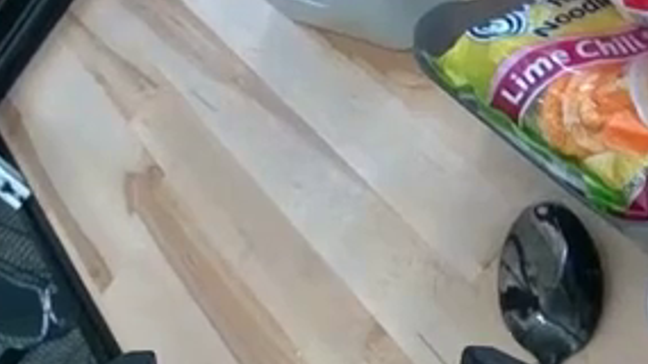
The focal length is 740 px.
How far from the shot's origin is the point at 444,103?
40.3 cm

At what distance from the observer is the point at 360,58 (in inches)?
17.39

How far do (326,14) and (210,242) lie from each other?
152 mm

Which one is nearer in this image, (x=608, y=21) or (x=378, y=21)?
(x=608, y=21)

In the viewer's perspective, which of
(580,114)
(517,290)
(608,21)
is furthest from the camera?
(517,290)

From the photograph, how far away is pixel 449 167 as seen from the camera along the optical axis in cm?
38.9

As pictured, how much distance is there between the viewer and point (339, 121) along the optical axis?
0.435 metres

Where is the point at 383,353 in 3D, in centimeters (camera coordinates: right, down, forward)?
(2.9, 8.7, 37.2)

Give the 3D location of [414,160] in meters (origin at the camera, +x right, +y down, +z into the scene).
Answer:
(0.047, -0.010, 0.400)

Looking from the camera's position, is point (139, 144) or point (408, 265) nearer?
point (408, 265)

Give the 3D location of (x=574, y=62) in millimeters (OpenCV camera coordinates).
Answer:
(91, -43, 287)

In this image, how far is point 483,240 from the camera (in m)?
0.366

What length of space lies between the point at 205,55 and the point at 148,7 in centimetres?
8.3

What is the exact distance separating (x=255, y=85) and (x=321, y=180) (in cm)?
9.0

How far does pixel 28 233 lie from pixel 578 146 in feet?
1.413

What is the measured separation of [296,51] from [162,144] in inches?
4.50

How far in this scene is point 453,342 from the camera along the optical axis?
0.356 metres

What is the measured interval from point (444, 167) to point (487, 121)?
0.290 ft

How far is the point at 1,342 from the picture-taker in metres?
1.176

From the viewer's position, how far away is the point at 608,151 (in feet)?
0.877

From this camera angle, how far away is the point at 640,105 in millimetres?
271

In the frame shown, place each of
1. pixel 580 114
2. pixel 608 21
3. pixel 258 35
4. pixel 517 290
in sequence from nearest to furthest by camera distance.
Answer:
pixel 580 114
pixel 608 21
pixel 517 290
pixel 258 35
